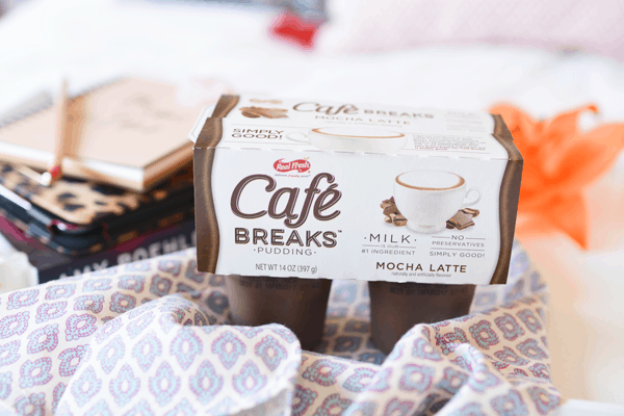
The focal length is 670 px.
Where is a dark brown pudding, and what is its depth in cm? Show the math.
Position in the image: (413, 307)
Endpoints: (370, 318), (473, 292)
Span in pixels = √((473 − 370)² + (318 − 292)²) = 106 px
Actual span ≈ 4.8 cm
Distance from the camera = focal length × actual span ÷ span in pixels = 670 × 4.8 ÷ 106 = 30.3 cm
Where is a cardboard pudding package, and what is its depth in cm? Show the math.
Position in the image: (353, 208)
Endpoints: (197, 202), (515, 217)
Span in pixels = √((515 − 197)² + (217 − 202)²) = 318 px
Actual span ≈ 12.8 cm
Distance from the camera = focal length × actual span ÷ span in pixels = 670 × 12.8 ÷ 318 = 27.0 cm
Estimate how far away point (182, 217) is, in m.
0.41
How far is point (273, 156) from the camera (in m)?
0.26
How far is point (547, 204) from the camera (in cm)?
39.5
